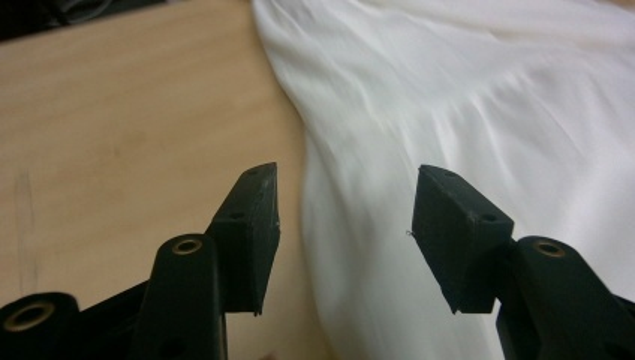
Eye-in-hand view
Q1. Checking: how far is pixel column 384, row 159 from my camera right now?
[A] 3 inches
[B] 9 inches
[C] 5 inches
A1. [B]

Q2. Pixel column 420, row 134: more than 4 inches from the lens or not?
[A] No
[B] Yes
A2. [B]

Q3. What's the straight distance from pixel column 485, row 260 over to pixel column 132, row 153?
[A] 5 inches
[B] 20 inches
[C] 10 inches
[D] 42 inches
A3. [C]

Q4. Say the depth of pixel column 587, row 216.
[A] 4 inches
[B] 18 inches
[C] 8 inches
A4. [C]

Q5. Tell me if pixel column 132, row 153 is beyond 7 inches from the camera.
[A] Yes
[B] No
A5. [A]

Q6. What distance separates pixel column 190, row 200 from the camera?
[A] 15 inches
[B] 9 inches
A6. [B]

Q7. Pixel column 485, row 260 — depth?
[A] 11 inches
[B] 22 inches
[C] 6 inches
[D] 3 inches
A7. [D]

